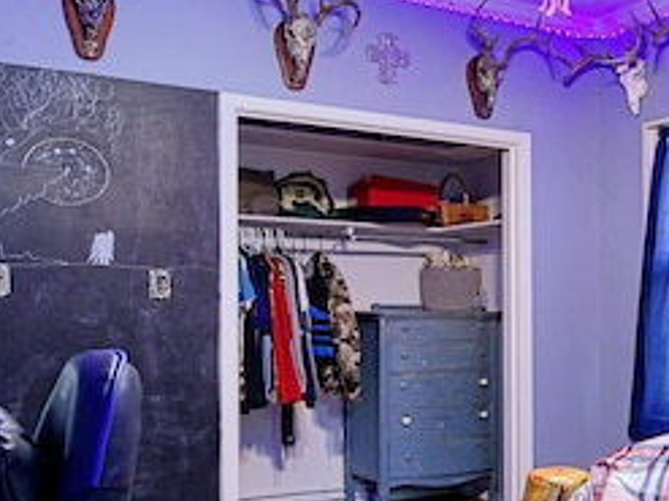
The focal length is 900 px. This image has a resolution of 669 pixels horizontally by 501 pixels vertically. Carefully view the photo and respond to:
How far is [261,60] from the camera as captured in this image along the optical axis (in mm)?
3552

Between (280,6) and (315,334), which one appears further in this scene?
(315,334)

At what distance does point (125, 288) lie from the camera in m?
3.30

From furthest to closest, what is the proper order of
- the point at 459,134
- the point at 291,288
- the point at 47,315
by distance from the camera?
the point at 291,288 → the point at 459,134 → the point at 47,315

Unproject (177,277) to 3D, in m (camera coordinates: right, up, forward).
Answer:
(-0.54, -0.10, 3.37)

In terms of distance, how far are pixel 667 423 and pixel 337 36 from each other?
2.12 meters

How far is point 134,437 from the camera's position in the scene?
3.05 feet

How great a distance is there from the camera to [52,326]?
3.21m

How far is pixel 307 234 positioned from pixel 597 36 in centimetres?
185

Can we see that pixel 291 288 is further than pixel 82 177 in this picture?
Yes

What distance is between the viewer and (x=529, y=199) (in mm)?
4022

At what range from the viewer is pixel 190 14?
3.47 metres

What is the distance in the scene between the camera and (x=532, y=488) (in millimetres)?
2052

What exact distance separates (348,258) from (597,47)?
1788 mm

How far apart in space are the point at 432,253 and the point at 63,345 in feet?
8.01

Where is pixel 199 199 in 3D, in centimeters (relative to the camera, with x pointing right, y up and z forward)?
(-47, 18, 341)

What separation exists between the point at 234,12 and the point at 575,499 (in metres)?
2.37

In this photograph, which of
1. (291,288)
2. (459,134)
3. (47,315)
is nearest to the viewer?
(47,315)

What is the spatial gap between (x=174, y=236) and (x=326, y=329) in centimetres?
145

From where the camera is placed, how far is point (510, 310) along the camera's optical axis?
4.01 m

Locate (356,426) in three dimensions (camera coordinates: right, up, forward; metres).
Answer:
(0.13, -0.96, 4.88)

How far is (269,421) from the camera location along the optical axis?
4874mm

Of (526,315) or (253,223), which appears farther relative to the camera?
(253,223)
